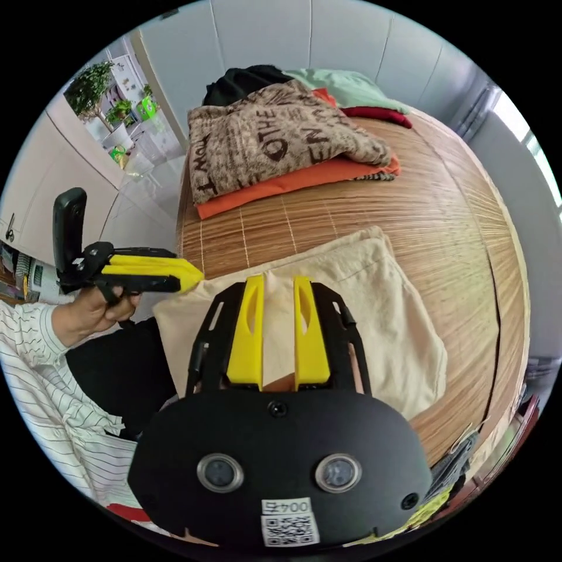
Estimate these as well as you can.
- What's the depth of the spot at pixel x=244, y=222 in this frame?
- Approx. 0.229 m.
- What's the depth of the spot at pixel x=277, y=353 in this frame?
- Approx. 0.189 m.
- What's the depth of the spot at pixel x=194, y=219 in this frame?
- Approx. 0.231 m.
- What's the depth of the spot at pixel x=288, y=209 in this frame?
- Approx. 0.234 m.
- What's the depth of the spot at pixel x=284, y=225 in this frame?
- Approx. 0.229 m.
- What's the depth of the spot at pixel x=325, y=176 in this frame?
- Approx. 0.225 m.
